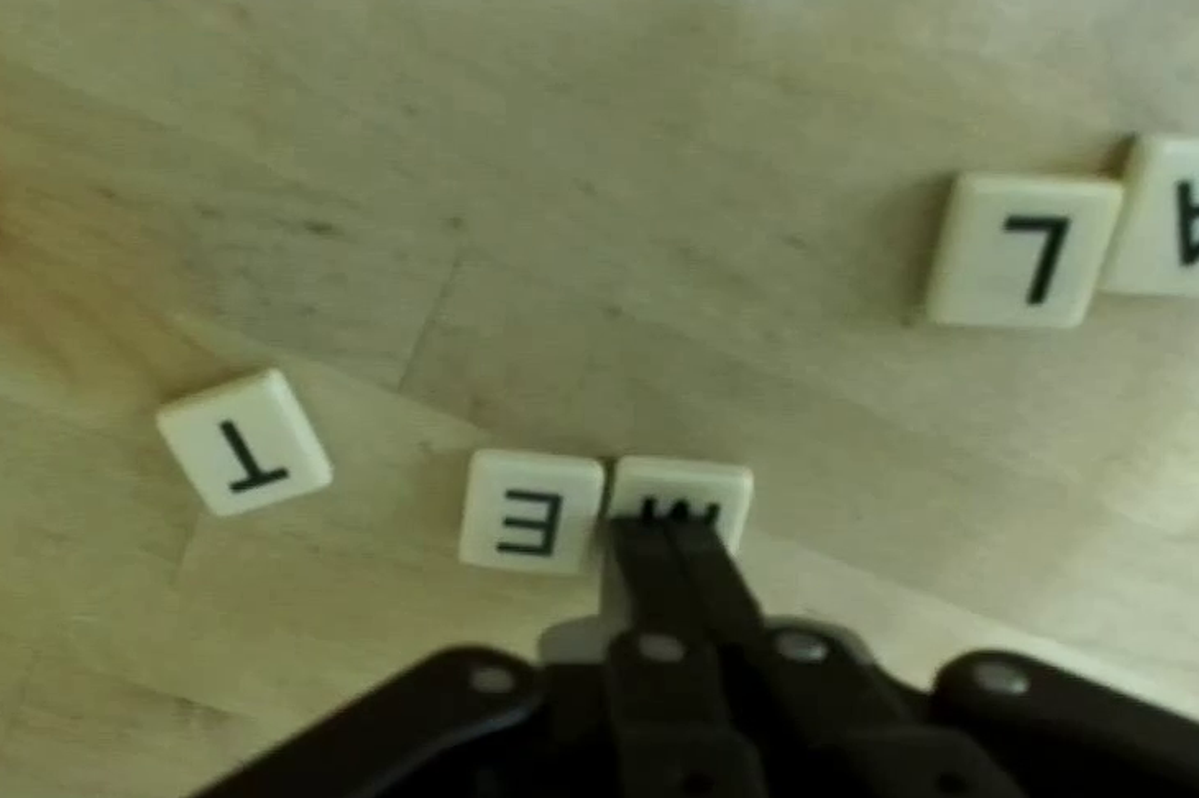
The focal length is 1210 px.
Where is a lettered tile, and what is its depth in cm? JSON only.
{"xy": [1029, 225], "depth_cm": 14.2}
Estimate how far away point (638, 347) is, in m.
0.158
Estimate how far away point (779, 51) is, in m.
0.135
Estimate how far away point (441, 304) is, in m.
0.156
